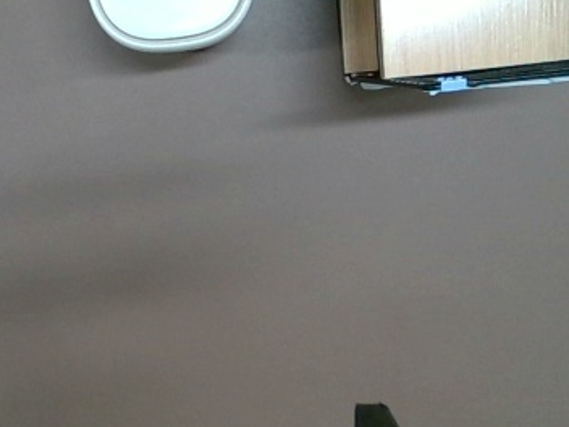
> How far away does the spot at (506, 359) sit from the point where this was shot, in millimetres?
717 millimetres
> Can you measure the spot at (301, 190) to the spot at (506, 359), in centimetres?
29.7 centimetres
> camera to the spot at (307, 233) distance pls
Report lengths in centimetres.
66.4 centimetres
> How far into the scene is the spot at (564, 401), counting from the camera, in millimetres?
736 millimetres
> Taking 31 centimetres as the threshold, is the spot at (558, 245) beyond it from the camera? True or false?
true
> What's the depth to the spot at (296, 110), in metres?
0.634 metres
